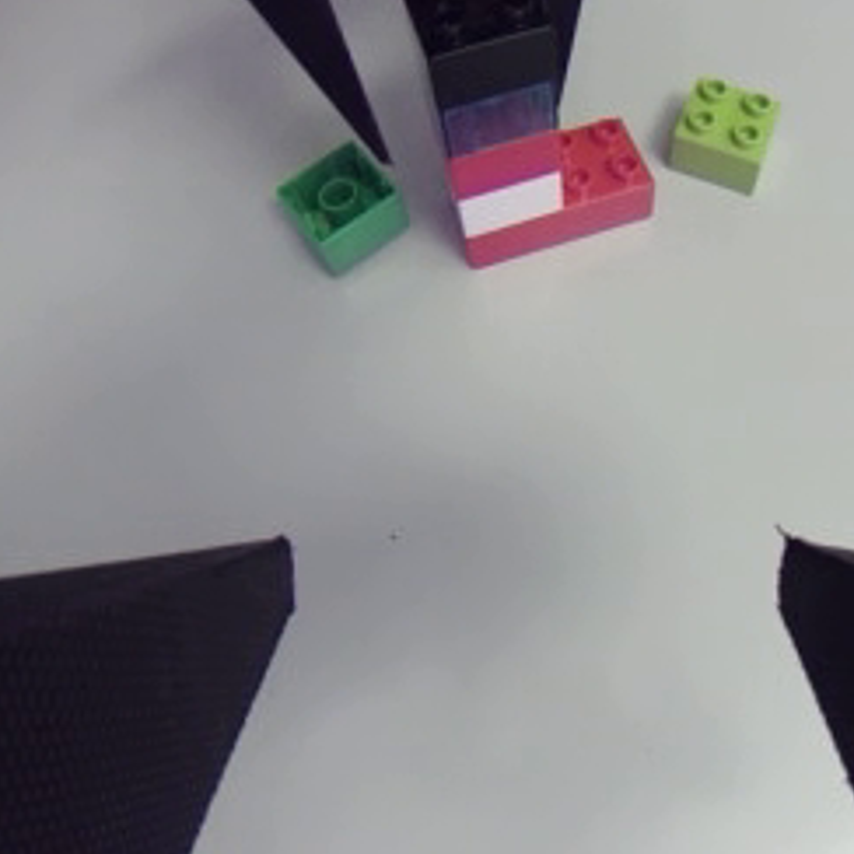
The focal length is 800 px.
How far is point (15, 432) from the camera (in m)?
0.241
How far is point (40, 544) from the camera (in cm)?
22.3
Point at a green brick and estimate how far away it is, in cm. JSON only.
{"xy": [341, 201], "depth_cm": 25.8}
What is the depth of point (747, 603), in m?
0.210
